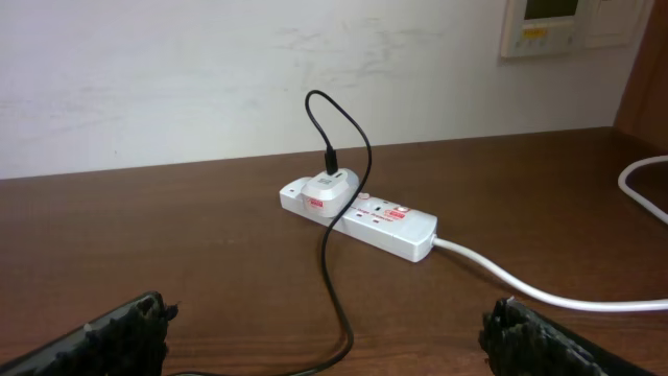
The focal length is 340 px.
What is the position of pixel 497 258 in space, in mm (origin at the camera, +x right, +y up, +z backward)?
(177, -75, -359)

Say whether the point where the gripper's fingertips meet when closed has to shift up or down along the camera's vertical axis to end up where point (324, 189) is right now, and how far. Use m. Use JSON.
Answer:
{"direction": "up", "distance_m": 0.033}

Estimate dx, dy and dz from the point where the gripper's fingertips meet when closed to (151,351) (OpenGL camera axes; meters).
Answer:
(-0.046, -0.007, 0.008)

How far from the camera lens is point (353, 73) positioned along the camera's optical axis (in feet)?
1.861

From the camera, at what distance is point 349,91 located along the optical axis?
22.87 inches

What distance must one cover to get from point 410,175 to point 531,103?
0.288 meters

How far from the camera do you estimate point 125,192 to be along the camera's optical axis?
55.2 centimetres

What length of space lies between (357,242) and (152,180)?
1.290 ft

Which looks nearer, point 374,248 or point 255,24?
point 374,248

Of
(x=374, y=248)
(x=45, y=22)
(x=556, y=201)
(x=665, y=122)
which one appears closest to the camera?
(x=374, y=248)

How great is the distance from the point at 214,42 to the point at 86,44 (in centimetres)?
19.9

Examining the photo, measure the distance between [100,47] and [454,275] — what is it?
1.991 feet

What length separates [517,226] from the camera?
15.89 inches

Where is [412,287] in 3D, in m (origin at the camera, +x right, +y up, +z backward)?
(0.080, -0.098, -0.333)

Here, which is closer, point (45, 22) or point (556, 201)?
point (556, 201)

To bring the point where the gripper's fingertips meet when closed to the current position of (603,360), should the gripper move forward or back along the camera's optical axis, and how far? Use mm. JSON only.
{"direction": "back", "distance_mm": 35}

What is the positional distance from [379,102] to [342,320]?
15.77 inches

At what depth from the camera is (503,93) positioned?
59.7 centimetres

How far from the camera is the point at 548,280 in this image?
328mm

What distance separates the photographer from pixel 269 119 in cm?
59.8

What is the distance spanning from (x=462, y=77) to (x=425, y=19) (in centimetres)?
11.9

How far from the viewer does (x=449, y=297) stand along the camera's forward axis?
12.57 inches

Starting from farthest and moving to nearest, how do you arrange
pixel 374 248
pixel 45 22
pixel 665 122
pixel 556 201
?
1. pixel 665 122
2. pixel 45 22
3. pixel 556 201
4. pixel 374 248

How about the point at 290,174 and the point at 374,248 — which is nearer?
the point at 374,248

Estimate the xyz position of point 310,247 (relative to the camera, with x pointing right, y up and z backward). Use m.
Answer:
(-0.024, -0.069, -0.399)

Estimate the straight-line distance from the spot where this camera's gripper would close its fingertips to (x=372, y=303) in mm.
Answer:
240

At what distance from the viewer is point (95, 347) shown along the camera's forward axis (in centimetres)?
6.7
